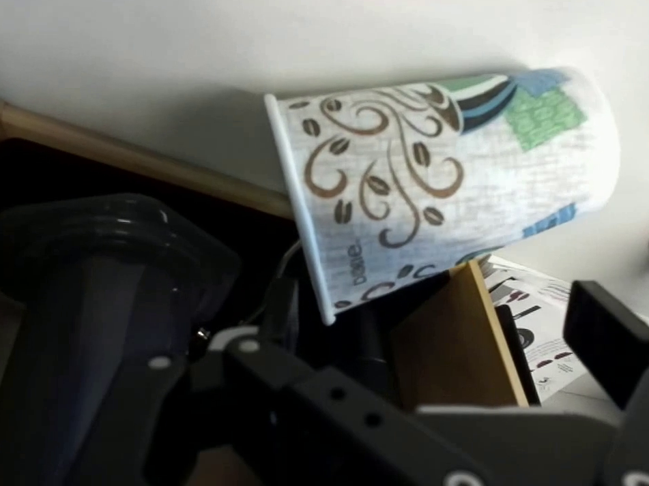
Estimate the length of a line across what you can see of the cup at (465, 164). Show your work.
Real span ≈ 11.5 cm
Edges: (293, 210), (615, 125)
Span in pixels = √((615 - 293)² + (210 - 125)²) = 333 px
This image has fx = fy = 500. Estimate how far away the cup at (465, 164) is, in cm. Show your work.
Distance = focal length × real span / span in pixels = 500 × 11.5 / 333 = 17.3 cm
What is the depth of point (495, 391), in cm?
25.6
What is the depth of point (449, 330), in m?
0.29
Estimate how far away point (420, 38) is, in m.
0.19
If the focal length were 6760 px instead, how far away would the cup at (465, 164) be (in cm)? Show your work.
Distance = focal length × real span / span in pixels = 6760 × 11.5 / 333 = 233.5 cm
